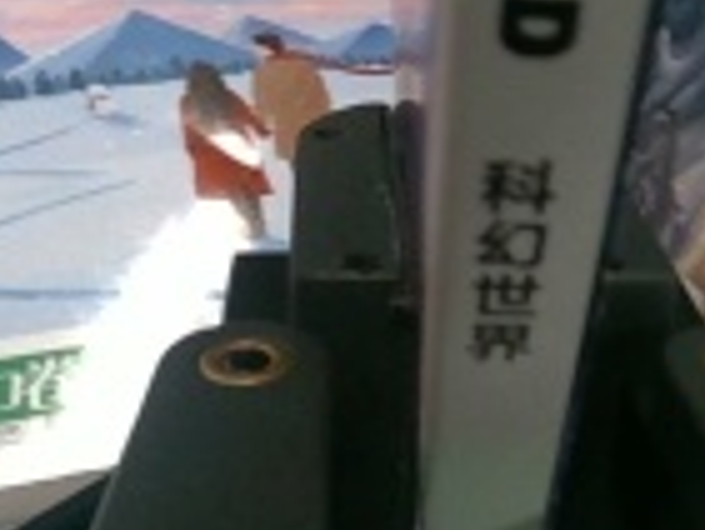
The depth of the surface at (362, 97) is twenty-eight centimetres.
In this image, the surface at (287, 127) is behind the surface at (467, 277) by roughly twenty centimetres.
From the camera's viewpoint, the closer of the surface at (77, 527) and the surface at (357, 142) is the surface at (77, 527).
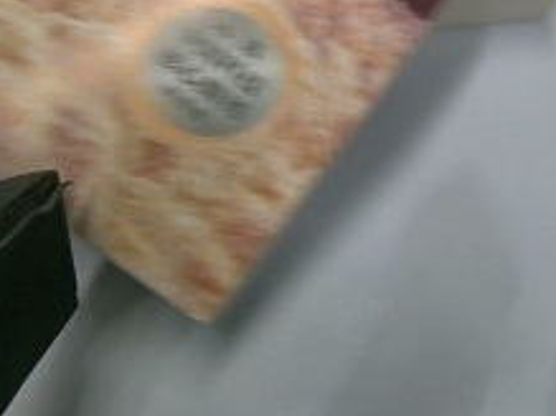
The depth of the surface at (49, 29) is ten centimetres.
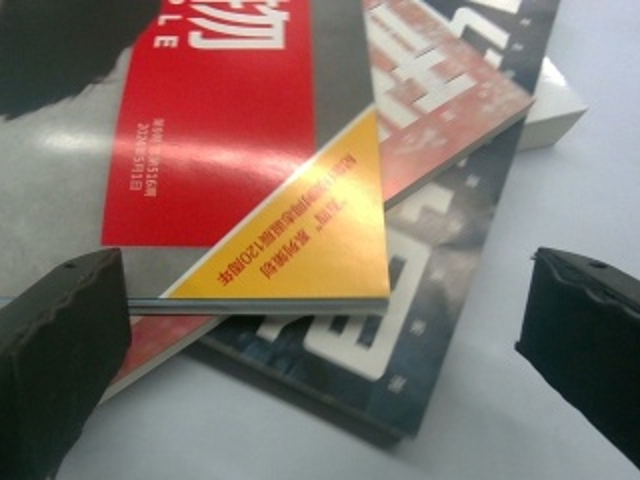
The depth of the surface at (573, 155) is sixteen centimetres.
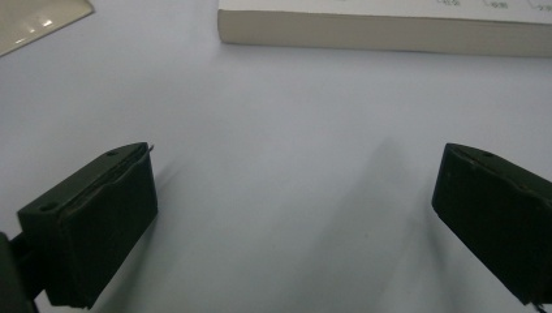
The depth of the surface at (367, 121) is twelve centimetres.
